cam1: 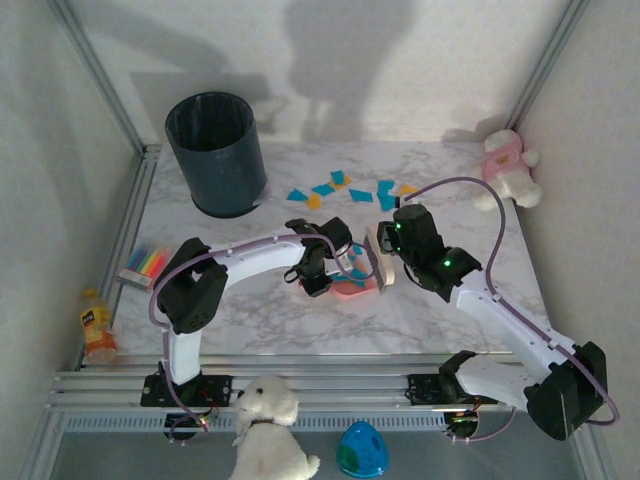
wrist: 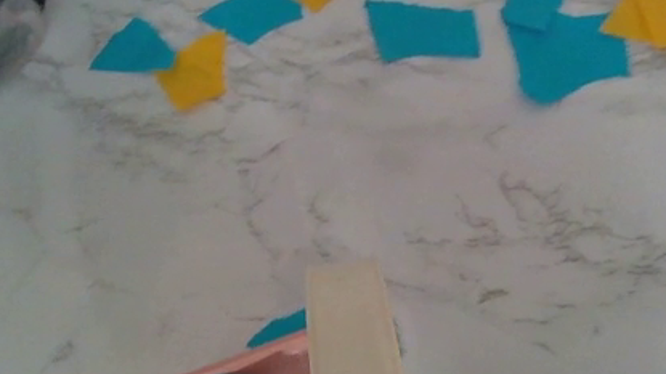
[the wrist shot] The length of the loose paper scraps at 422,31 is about 6.3 cm.
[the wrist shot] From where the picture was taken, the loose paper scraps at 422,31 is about 38.1 cm away.
